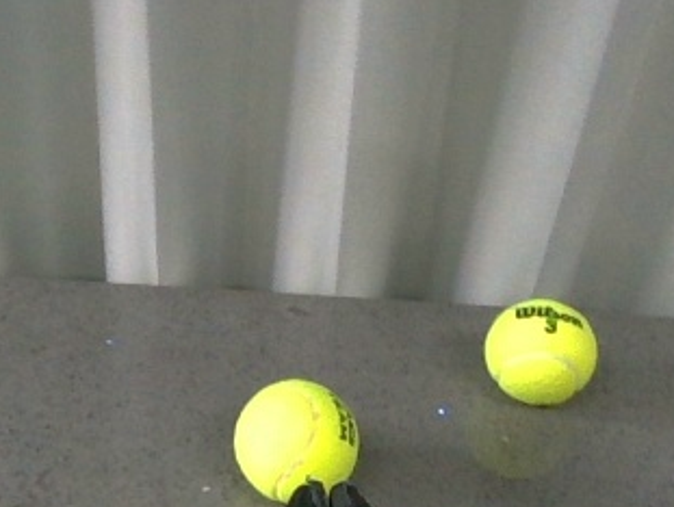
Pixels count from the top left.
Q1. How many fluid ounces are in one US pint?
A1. 16 fluid ounces

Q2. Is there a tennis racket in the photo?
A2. No, there is no tennis racket in view.

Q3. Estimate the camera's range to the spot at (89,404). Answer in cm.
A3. 52.3

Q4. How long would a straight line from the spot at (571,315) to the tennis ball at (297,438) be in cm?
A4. 21.9

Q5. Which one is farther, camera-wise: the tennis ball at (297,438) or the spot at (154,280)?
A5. spot at (154,280)

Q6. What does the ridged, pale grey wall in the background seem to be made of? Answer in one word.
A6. Metal

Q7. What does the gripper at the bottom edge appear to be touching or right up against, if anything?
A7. The nearer yellow ball

